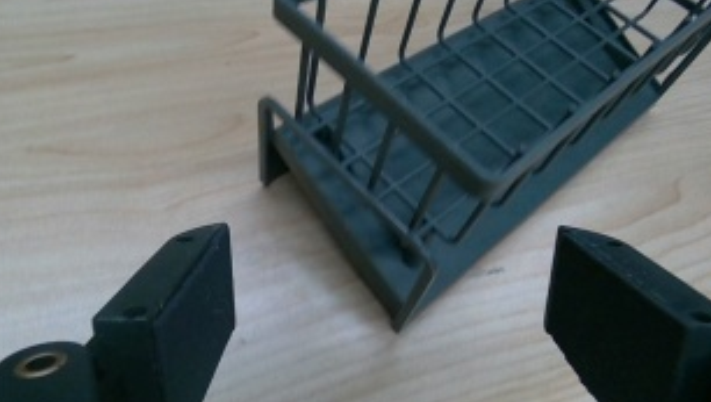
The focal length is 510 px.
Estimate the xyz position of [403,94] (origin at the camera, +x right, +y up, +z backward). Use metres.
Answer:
(0.022, 0.050, -0.241)

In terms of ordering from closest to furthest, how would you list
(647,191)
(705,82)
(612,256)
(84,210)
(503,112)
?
(612,256)
(84,210)
(503,112)
(647,191)
(705,82)

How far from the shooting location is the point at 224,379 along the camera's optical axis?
187 mm

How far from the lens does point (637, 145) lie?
301 millimetres

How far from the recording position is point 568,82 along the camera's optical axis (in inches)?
10.67

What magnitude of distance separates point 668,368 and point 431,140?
0.08 metres

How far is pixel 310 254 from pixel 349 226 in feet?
0.10

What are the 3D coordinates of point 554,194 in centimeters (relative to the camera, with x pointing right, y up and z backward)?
(9.6, 0.3, -24.7)

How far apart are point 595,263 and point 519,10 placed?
23.7 centimetres

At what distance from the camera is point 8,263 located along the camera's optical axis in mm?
196

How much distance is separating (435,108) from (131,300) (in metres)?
0.19

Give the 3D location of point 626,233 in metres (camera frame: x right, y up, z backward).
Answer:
(0.139, -0.017, -0.261)

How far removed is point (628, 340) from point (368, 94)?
0.09 m

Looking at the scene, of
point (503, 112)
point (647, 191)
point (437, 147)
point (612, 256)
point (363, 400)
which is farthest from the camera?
point (647, 191)

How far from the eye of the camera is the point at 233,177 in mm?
238

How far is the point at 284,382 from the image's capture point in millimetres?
191

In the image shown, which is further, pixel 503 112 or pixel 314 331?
pixel 503 112

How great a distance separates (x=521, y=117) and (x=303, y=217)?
116 mm

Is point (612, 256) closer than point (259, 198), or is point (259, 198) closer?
point (612, 256)

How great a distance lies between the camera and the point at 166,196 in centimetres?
22.6

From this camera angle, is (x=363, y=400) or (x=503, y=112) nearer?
(x=363, y=400)

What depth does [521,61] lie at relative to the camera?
269 mm

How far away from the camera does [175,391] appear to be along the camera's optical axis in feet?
0.24
